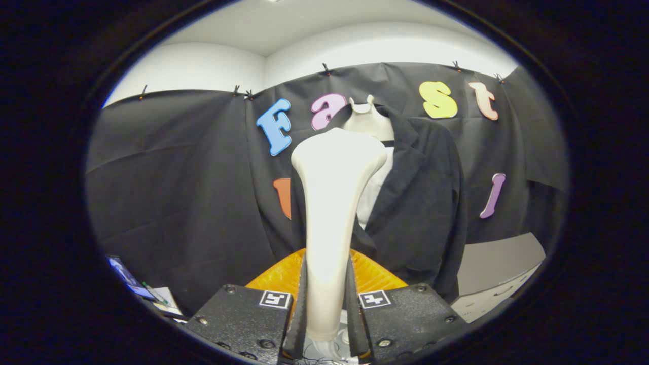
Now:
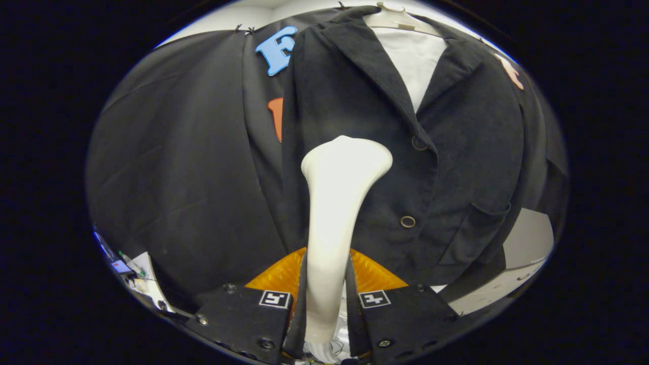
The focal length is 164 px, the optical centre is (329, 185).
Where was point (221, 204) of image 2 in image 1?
[238, 262]
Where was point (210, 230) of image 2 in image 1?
[228, 282]
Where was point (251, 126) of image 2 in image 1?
[260, 200]
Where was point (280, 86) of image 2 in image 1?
[281, 166]
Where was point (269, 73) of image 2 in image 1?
[272, 152]
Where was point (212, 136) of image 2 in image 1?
[228, 208]
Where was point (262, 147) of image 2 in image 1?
[272, 219]
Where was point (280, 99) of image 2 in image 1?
[283, 181]
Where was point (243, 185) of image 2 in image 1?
[256, 248]
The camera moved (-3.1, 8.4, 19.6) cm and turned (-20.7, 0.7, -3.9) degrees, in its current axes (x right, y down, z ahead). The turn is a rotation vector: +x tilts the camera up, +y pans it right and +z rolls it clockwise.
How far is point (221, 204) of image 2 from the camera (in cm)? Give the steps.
In image 1: (238, 262)
Lens distortion: too large to triangulate
Estimated depth ~ 71.0 cm
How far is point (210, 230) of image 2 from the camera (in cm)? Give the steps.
In image 1: (228, 282)
Lens distortion: too large to triangulate
Estimated depth ~ 66.6 cm
